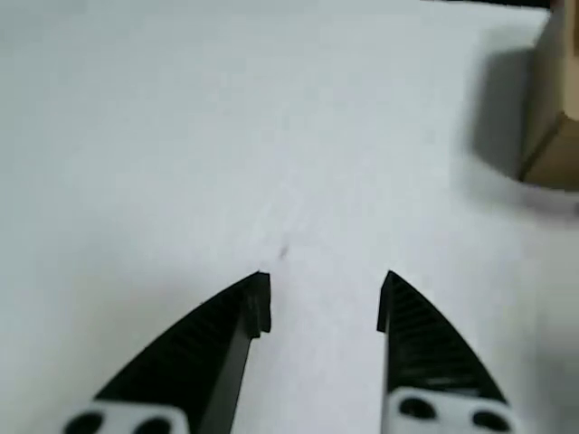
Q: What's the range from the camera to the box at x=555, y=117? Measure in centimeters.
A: Close to 22.3 centimeters.
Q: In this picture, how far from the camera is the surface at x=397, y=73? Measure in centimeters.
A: 31.0 centimeters from the camera.
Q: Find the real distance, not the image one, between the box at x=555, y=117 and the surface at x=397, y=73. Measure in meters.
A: That's roughly 0.120 meters.
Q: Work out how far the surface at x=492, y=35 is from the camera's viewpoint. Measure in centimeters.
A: 33.5 centimeters.
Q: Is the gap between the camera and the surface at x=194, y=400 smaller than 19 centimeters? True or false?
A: true
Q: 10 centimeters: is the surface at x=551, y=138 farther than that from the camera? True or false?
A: true
